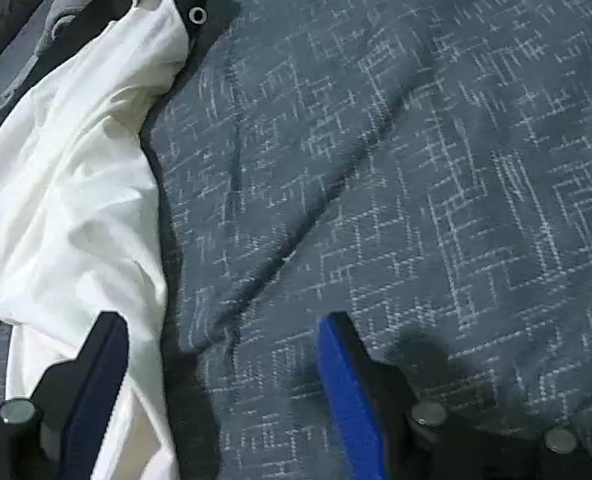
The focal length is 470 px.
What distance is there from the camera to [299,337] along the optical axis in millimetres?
168

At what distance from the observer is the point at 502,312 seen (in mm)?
131

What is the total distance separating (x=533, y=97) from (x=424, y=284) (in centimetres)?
7.9

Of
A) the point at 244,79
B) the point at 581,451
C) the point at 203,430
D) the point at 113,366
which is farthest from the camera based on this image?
the point at 244,79

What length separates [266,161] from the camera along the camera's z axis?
0.22 m

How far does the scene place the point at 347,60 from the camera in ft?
0.69

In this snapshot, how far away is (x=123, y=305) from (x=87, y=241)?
48 millimetres

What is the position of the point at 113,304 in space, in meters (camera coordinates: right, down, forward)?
(-0.084, 0.031, 0.205)

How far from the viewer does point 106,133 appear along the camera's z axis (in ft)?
0.87

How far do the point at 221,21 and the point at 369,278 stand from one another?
22.9 centimetres

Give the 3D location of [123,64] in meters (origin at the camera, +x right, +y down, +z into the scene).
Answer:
(-0.113, -0.117, 0.280)

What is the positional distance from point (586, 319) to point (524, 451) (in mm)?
58

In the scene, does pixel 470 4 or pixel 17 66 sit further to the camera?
pixel 17 66

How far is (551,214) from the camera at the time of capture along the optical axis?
0.13 m

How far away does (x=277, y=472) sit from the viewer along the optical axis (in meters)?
0.15

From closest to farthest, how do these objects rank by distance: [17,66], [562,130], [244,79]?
[562,130]
[244,79]
[17,66]

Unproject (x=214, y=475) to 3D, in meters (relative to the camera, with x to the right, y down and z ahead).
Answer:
(-0.028, 0.092, 0.162)

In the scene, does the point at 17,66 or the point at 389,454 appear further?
the point at 17,66

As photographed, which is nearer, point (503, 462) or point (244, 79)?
point (503, 462)

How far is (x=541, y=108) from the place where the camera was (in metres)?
0.15

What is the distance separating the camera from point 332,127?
198 mm

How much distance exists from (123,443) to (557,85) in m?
0.21

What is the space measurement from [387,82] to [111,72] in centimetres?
19.4
